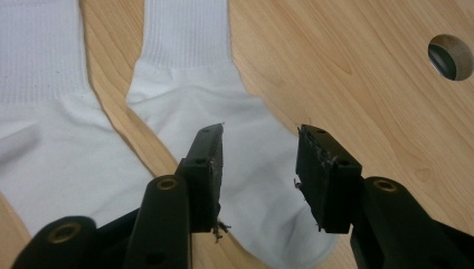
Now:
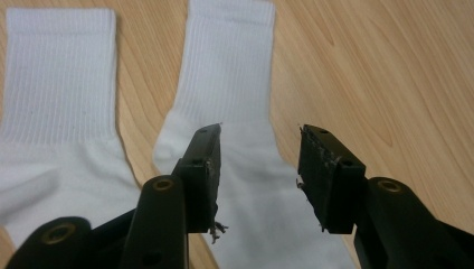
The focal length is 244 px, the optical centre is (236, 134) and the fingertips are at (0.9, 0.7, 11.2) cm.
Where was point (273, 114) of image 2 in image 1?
[235, 56]
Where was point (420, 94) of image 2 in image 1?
[371, 26]
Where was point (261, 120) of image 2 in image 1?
[224, 61]
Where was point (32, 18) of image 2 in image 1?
out of view
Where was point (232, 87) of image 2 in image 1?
[194, 35]
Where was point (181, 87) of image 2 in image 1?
[146, 40]
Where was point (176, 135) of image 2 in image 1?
[146, 81]
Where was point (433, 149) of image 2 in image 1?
[389, 73]
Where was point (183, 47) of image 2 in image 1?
[144, 5]
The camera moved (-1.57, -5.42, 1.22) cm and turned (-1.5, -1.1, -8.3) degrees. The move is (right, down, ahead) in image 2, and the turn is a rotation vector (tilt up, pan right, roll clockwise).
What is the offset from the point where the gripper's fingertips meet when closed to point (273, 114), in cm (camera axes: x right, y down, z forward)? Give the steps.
In image 1: (235, 56)
Lens distortion: small
With the camera's turn undone = (235, 56) rotated by (1.5, 1.1, 8.3) degrees = (252, 50)
Disparity in y = 50 − 114 = -64 px
Pixels from centre = 50 − 134 = -84 px
Depth = (focal length × move down − pixels from centre × move ahead) / disparity = (244 × (-5.42) − (-84) × 1.22) / (-64) = (-1322.48 − (-102.48)) / (-64) = -1220 / (-64) = 19.1 cm
Right of the camera = (x − centre x) × depth / focal length = (273 − 236) × 19.1 / 244 = 2.9 cm
Down from the camera = (y − centre y) × depth / focal length = (114 − 134) × 19.1 / 244 = -1.6 cm
Offset = (right, down, depth) − fingertips = (2.9, -1.6, 19.1) − (0.9, 0.7, 11.2) = (2.0, -2.3, 7.9) cm
Is that point where the fingertips would close? no
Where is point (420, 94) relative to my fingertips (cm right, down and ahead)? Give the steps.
In image 1: (371, 26)
Lens distortion: small
With the camera's turn undone = (371, 26) rotated by (1.5, 1.1, 8.3) degrees = (394, 39)
Disparity in y = 39 − 94 = -55 px
Pixels from centre = 39 − 134 = -95 px
Depth = (focal length × move down − pixels from centre × move ahead) / disparity = (244 × (-5.42) − (-95) × 1.22) / (-55) = (-1322.48 − (-115.9)) / (-55) = -1206.58 / (-55) = 21.9 cm
Right of the camera ≈ 16.8 cm
Down from the camera ≈ -3.6 cm
Offset = (right, down, depth) − fingertips = (16.8, -3.6, 21.9) − (0.9, 0.7, 11.2) = (15.9, -4.3, 10.7) cm
Is that point where the fingertips would close? no
